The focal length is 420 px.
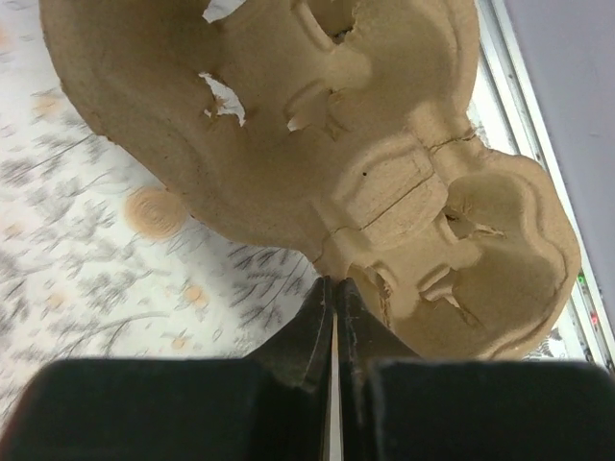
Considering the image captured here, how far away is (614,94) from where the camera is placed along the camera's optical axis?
282mm

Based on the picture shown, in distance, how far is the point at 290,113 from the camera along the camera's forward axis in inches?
5.42

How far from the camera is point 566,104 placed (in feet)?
1.077

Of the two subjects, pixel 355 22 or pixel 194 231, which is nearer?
pixel 355 22

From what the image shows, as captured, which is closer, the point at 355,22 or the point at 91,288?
the point at 355,22

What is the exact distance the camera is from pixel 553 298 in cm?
16.4

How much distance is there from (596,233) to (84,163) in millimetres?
437

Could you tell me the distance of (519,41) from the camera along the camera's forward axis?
13.29 inches

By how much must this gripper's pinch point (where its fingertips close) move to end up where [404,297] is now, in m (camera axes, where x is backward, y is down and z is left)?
(-0.017, 0.007, -0.029)

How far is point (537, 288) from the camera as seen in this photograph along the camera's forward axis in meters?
0.164

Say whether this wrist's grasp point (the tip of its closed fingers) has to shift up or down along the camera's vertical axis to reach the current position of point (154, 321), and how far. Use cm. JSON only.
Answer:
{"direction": "down", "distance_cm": 4.8}

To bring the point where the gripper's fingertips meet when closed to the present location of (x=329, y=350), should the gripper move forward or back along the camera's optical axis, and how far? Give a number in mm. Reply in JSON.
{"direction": "back", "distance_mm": 61}

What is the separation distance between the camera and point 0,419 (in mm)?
319

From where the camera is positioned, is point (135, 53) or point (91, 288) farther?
point (91, 288)

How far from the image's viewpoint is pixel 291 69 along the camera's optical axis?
13.2 centimetres

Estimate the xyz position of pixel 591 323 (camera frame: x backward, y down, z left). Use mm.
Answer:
(-417, 99, -303)

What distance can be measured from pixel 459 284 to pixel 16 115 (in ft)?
0.921

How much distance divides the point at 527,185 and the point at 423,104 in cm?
4.9

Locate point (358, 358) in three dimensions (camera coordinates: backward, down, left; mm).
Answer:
(-77, 24, -10)

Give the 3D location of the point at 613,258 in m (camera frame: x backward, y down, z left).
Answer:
(-0.376, 0.027, -0.295)

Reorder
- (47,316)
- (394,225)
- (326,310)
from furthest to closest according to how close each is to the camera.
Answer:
(47,316) → (394,225) → (326,310)

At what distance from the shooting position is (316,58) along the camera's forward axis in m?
0.130

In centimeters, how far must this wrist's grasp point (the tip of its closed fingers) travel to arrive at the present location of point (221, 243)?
17.7

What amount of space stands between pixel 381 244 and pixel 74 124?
233 millimetres

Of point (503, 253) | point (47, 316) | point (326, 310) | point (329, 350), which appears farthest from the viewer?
point (47, 316)

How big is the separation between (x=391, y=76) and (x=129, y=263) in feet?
0.790

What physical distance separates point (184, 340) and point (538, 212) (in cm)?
26.7
